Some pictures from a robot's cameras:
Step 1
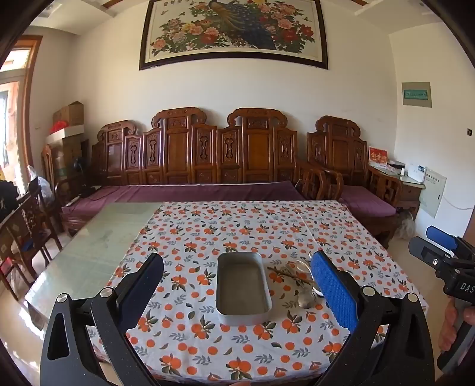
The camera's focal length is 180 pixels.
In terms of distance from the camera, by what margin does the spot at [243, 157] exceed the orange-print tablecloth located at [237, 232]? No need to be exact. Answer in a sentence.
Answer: From the camera, the spot at [243, 157] is more distant than the orange-print tablecloth located at [237, 232] by 82cm.
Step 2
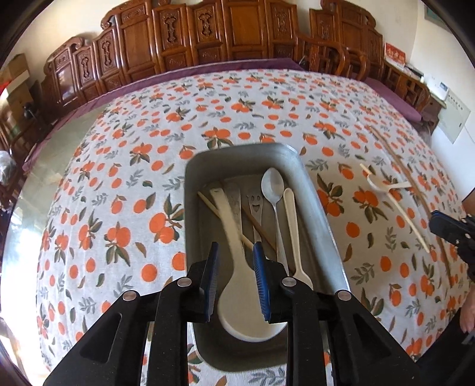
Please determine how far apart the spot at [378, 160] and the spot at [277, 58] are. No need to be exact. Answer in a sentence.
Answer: The direct distance between the spot at [378, 160] and the spot at [277, 58] works out to 108cm.
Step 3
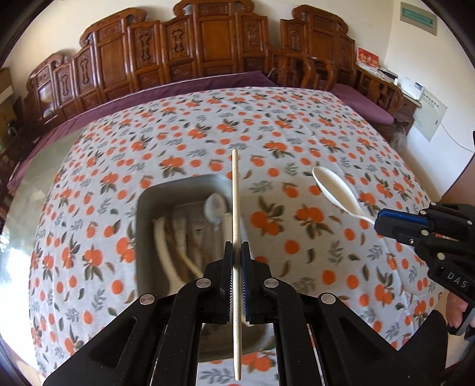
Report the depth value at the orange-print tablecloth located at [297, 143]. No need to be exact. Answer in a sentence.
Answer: Along the camera's viewing axis, the orange-print tablecloth located at [297, 143] is 36cm out.
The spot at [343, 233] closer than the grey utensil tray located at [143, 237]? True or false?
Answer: False.
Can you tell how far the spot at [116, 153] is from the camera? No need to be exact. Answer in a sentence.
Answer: The camera is separated from the spot at [116, 153] by 35cm.
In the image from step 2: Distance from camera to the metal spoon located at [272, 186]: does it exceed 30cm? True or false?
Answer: False.
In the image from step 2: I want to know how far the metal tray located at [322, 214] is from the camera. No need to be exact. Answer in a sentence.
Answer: The estimated depth of the metal tray located at [322, 214] from the camera is 15cm.
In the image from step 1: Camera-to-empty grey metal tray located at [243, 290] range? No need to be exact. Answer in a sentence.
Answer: The empty grey metal tray located at [243, 290] appears at a camera distance of 45cm.
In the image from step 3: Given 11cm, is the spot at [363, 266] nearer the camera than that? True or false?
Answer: False.
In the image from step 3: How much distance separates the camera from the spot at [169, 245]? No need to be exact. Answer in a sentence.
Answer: From the look of it, the spot at [169, 245] is 21cm from the camera.
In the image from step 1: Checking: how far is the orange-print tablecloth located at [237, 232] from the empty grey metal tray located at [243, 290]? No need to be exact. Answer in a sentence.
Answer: The estimated distance from the empty grey metal tray located at [243, 290] to the orange-print tablecloth located at [237, 232] is 28cm.
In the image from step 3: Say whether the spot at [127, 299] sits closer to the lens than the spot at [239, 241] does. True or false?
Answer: False.
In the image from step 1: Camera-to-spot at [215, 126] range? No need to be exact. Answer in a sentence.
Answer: The spot at [215, 126] is at a depth of 148cm.
